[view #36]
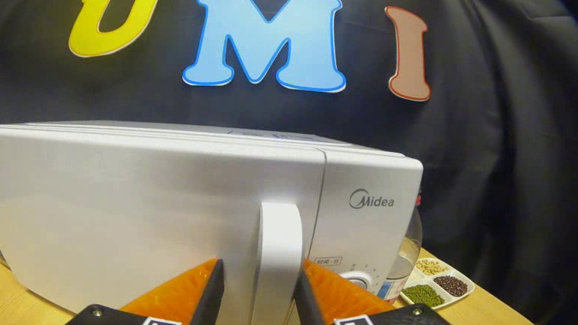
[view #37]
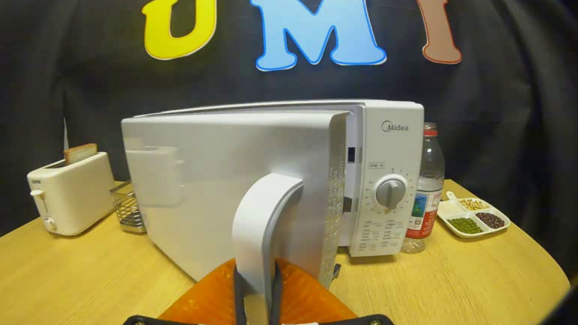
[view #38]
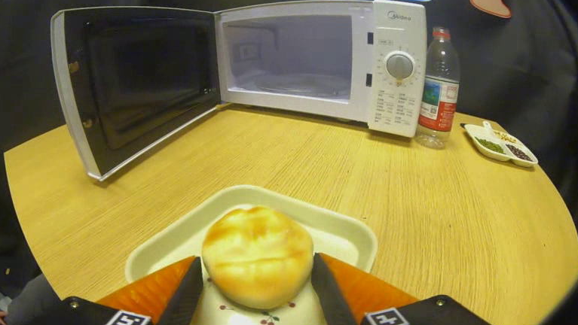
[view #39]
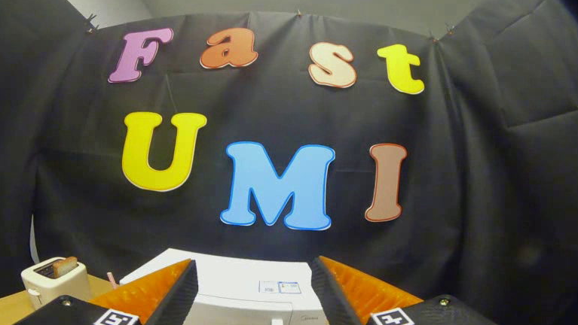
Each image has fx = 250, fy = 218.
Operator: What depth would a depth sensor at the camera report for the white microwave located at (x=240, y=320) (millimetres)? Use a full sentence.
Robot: From where the picture was taken, the white microwave located at (x=240, y=320) is about 337 mm away.
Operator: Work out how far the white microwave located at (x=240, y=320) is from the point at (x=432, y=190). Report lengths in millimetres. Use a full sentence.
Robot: The real-world distance between the white microwave located at (x=240, y=320) and the point at (x=432, y=190) is approximately 765 mm.
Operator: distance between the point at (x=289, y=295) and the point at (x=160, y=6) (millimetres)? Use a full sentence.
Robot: The distance separating the point at (x=289, y=295) and the point at (x=160, y=6) is roughly 2666 mm.
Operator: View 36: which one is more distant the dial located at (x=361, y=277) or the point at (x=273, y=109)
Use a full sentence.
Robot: Between the point at (x=273, y=109) and the dial located at (x=361, y=277), the one that lies farther from the camera is the point at (x=273, y=109).
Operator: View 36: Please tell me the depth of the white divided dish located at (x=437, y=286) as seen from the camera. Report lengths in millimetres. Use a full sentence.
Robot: The z-distance from the camera to the white divided dish located at (x=437, y=286) is 293 mm.
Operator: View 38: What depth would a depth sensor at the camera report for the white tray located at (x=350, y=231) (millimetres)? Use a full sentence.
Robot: The estimated depth of the white tray located at (x=350, y=231) from the camera is 193 mm.
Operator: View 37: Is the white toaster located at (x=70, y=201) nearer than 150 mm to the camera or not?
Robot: No.
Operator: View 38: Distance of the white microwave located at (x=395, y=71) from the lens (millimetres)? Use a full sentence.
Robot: The camera sees the white microwave located at (x=395, y=71) at a depth of 308 mm.
